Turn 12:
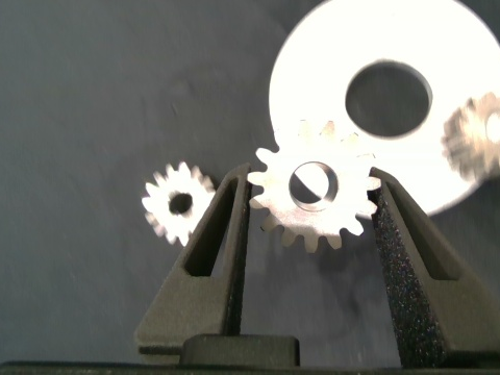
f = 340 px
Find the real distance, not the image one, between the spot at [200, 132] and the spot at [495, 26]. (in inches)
Close to 7.6 in.
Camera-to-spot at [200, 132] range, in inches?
8.6 in from the camera.
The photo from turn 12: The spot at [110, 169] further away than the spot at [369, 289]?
yes
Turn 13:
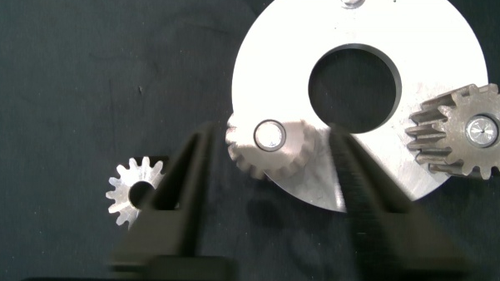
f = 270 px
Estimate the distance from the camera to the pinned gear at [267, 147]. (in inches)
4.8 in or so.
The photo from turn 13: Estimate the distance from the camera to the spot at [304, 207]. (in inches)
It's about 6.4 in away.
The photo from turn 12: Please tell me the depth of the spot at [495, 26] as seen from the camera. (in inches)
Depth: 7.5 in.
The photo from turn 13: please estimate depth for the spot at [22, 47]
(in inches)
Its depth is about 7.2 in.
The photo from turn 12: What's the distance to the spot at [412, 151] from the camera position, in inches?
The camera is 7.4 in from the spot at [412, 151].
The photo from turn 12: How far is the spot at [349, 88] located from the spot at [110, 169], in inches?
Somewhere around 6.3 in.
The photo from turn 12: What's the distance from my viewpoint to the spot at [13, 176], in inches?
That's 9.4 in.
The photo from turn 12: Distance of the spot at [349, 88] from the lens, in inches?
About 8.0 in.
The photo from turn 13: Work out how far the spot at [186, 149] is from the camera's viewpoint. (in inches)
Roughly 4.1 in from the viewpoint.
